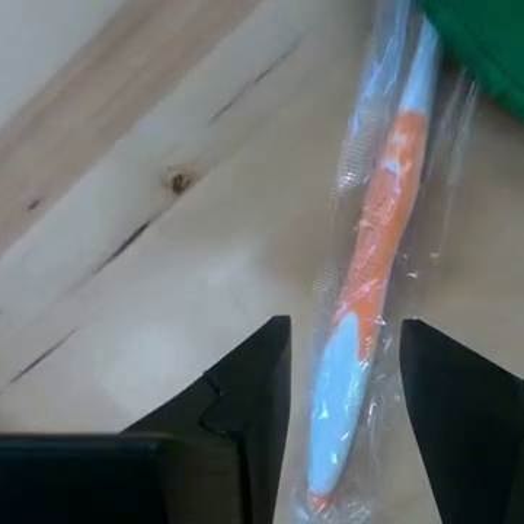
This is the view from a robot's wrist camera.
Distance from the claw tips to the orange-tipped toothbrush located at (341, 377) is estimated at 0.018 metres.
